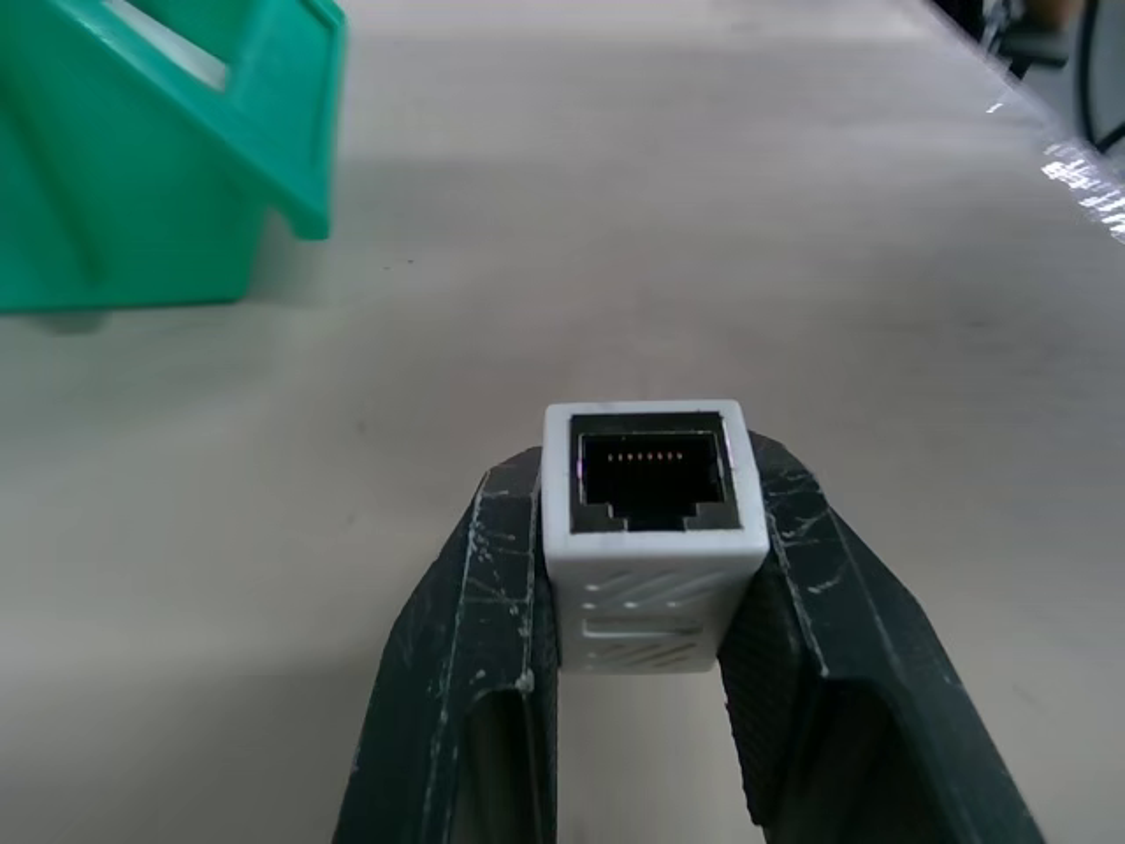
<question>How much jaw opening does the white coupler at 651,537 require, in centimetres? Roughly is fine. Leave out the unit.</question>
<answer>2</answer>
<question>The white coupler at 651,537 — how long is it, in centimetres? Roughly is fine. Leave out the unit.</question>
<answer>3</answer>
